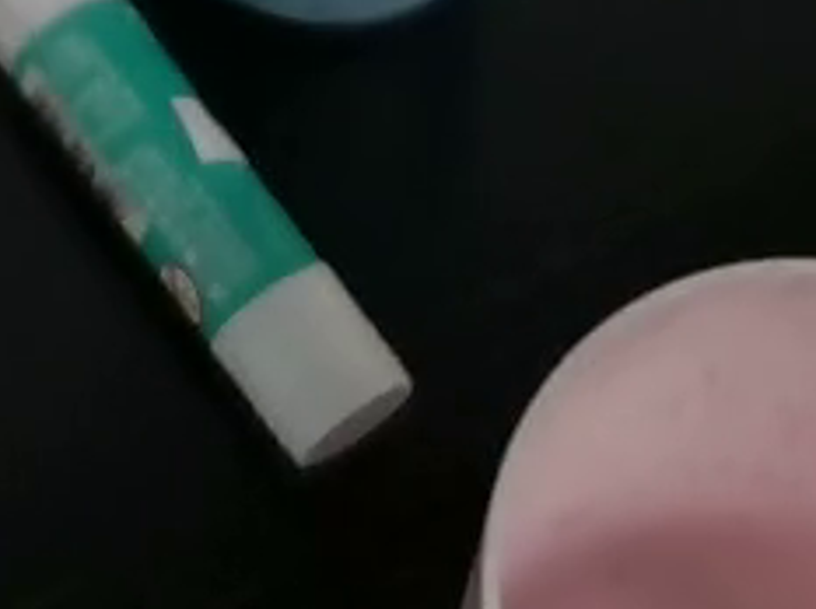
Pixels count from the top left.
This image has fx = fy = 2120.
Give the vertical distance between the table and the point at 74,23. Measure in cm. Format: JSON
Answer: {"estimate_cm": 2}
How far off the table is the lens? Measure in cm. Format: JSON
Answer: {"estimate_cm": 30}
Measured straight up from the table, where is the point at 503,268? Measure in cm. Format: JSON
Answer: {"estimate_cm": 0}
